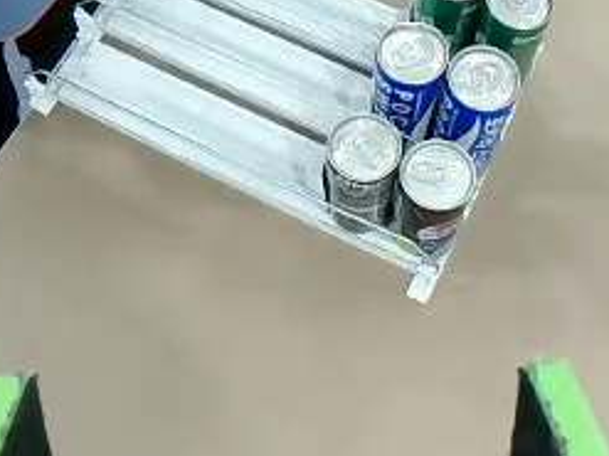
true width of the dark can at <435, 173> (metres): 0.050
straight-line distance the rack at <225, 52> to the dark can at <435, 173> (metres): 0.255
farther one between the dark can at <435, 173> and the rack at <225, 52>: rack
